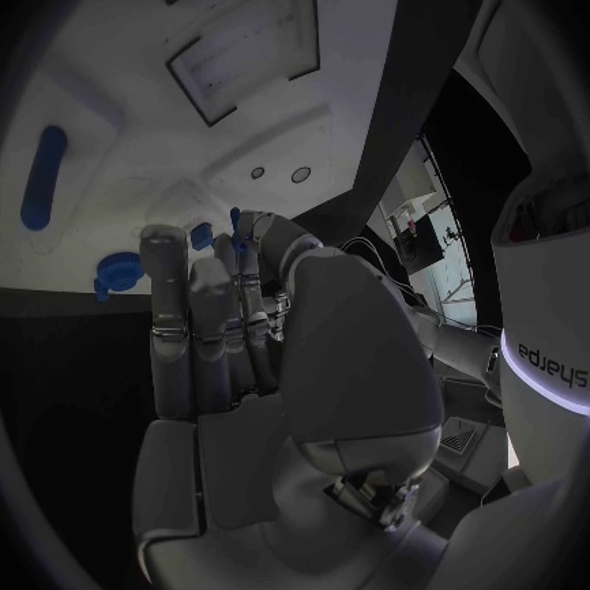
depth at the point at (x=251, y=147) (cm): 12
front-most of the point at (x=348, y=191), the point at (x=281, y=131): point at (x=281, y=131)
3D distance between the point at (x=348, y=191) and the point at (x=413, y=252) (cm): 161
